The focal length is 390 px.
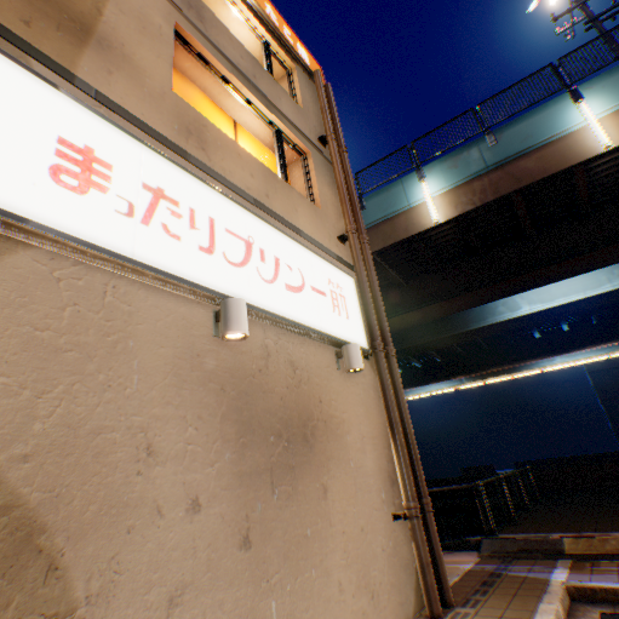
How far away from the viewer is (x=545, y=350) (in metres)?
28.8

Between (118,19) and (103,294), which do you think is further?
(118,19)

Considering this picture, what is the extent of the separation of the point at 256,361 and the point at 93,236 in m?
2.32

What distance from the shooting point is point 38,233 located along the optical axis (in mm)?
2723

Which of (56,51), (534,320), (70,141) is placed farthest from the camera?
(534,320)

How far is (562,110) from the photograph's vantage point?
12.3m

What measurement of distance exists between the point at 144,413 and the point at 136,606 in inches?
50.9

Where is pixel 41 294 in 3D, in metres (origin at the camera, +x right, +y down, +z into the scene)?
(-2.04, -0.12, 2.82)

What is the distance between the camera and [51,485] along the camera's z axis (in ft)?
8.34

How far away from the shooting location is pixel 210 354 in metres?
4.09

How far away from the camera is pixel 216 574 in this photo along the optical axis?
339cm

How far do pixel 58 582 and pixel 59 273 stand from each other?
2.10 metres

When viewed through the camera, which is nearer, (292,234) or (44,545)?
(44,545)

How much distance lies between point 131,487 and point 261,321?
94.9 inches

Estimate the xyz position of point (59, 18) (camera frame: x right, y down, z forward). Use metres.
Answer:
(-2.64, -3.07, 3.73)

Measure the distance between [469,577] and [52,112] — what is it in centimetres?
923

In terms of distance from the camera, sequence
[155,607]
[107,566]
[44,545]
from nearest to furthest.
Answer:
1. [44,545]
2. [107,566]
3. [155,607]

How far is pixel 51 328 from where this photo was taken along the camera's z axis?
281cm

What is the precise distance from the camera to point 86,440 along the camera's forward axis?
2804 millimetres

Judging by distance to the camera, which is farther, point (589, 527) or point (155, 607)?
point (589, 527)

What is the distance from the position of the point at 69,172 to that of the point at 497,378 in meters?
38.3

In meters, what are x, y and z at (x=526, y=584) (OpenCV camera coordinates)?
(3.41, 4.34, 6.73)

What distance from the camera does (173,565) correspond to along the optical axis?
3.10 m
